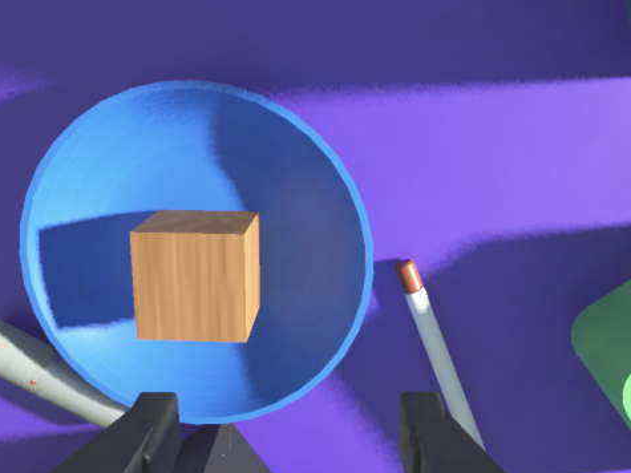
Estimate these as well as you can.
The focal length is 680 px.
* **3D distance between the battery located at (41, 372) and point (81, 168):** 9 centimetres.
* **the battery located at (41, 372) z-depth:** 28 centimetres.
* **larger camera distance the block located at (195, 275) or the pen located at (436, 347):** The pen.
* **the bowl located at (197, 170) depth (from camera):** 28 centimetres.
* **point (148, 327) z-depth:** 25 centimetres.
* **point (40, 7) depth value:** 27 centimetres.
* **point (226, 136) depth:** 27 centimetres.
